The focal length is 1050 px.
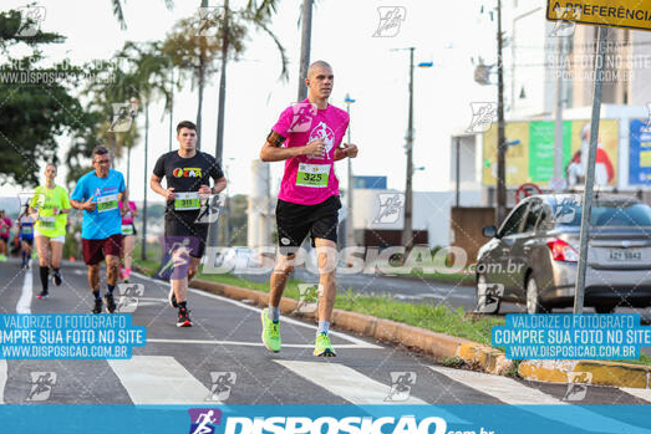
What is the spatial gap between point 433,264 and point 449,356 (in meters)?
29.1

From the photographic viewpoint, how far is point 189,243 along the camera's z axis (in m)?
9.68

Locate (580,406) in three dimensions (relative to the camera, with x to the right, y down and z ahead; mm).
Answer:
(1507, 1118, 6214)

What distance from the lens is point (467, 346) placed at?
8.33 metres

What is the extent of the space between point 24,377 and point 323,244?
2179 millimetres

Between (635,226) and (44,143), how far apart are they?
90.1 feet

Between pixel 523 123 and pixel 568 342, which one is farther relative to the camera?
pixel 523 123

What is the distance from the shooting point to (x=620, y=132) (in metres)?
60.2

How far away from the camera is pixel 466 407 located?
5854 mm

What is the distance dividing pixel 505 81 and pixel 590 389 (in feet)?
88.1

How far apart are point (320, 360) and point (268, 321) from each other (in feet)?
1.63

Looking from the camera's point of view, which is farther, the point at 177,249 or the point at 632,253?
the point at 632,253

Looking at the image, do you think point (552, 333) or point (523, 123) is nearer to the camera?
point (552, 333)

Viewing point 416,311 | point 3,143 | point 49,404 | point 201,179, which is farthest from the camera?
point 3,143

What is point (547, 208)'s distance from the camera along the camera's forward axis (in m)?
12.3

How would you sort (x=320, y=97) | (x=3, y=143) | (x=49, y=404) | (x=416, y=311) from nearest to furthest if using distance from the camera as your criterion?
(x=49, y=404), (x=320, y=97), (x=416, y=311), (x=3, y=143)

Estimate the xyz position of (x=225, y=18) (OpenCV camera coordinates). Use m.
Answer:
(-2.02, -4.04, 21.36)

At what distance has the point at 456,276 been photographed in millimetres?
29228

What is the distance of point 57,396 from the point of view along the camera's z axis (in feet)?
18.7

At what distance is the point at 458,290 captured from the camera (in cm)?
2233

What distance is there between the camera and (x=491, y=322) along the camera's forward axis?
10.8 meters

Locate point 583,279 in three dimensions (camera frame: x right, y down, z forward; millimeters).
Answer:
(1838, 444, 7516)

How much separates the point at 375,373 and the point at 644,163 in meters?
54.8
